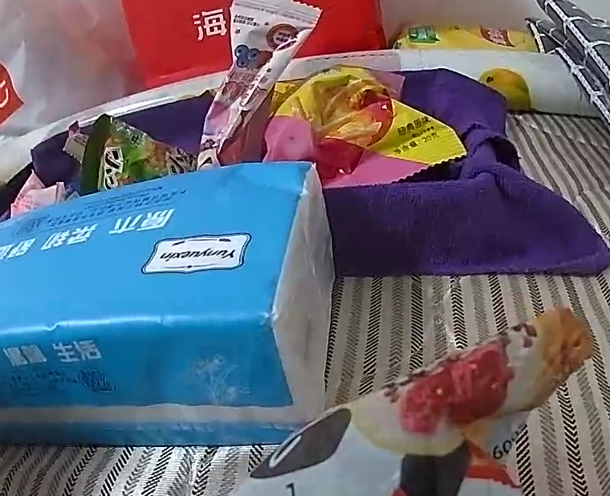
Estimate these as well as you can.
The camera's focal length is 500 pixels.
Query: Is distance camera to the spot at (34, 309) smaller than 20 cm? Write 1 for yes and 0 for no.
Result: 1
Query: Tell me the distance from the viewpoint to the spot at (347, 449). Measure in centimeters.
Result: 7 cm.
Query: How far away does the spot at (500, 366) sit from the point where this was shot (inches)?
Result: 3 in.
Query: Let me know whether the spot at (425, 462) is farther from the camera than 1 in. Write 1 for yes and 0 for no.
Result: 1
